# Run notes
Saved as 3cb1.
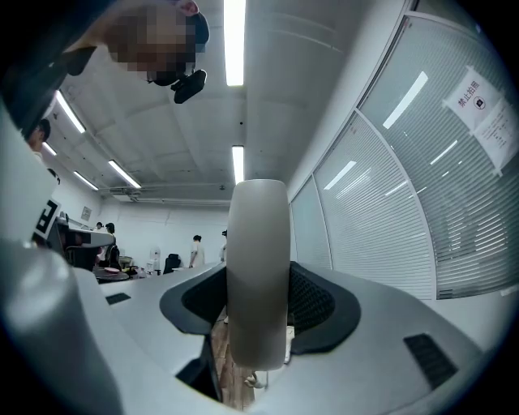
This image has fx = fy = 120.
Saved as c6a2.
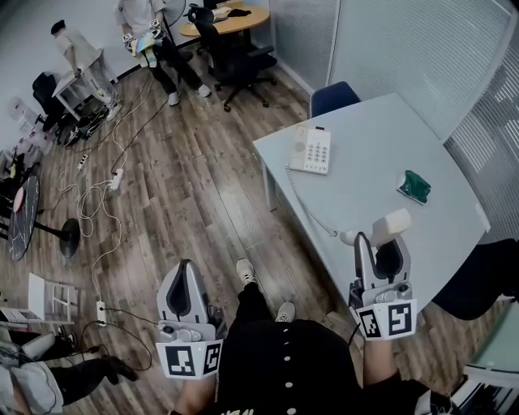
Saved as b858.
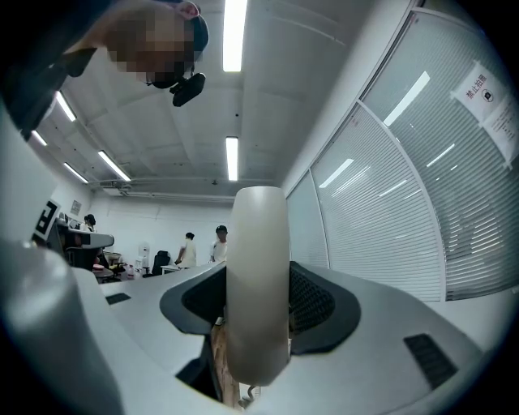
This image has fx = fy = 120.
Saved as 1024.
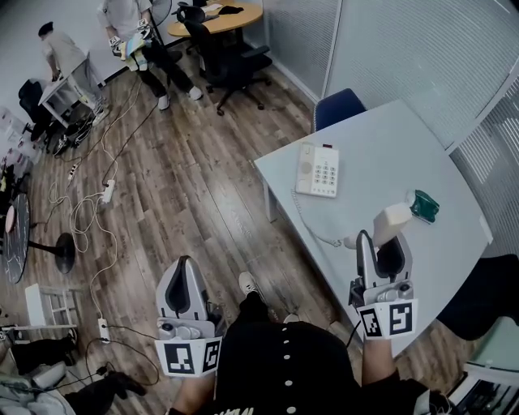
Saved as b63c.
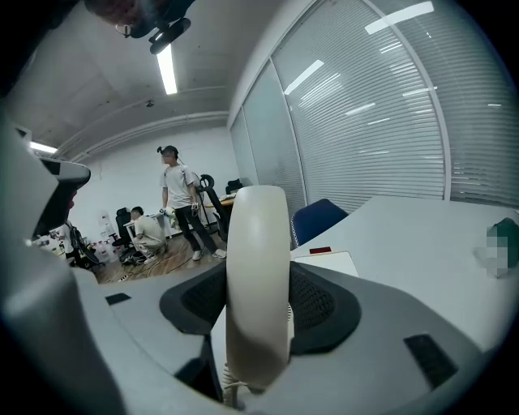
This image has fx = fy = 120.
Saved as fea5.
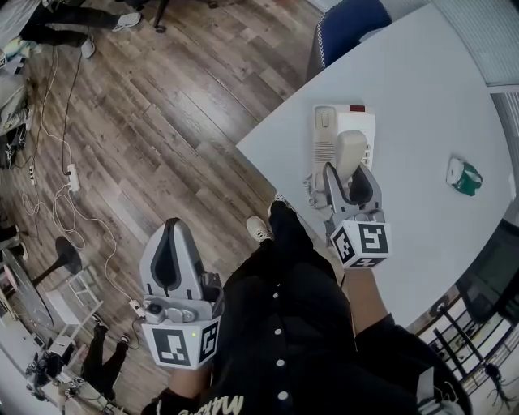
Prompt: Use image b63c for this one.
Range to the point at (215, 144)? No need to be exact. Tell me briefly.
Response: About 2.9 m.

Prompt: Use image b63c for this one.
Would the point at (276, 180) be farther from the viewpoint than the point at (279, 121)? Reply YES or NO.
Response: YES

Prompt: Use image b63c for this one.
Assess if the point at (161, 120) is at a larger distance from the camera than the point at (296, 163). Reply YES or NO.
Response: YES

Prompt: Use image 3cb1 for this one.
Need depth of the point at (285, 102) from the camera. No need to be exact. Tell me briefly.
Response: Roughly 1.8 m from the viewpoint.

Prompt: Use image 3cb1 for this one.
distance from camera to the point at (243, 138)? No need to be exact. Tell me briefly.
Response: The camera is 2.7 m from the point at (243, 138).

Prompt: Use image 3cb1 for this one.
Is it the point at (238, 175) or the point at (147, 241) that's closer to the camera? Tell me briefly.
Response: The point at (238, 175) is closer.

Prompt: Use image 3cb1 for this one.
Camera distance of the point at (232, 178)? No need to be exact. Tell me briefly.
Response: The depth is 4.0 m.

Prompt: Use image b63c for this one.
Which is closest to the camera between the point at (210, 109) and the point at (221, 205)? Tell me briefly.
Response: Going with the point at (221, 205).

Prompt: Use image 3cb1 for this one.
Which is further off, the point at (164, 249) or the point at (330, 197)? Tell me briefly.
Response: The point at (164, 249).

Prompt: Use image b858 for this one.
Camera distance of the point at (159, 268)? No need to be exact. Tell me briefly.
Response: 2.6 m, roughly.

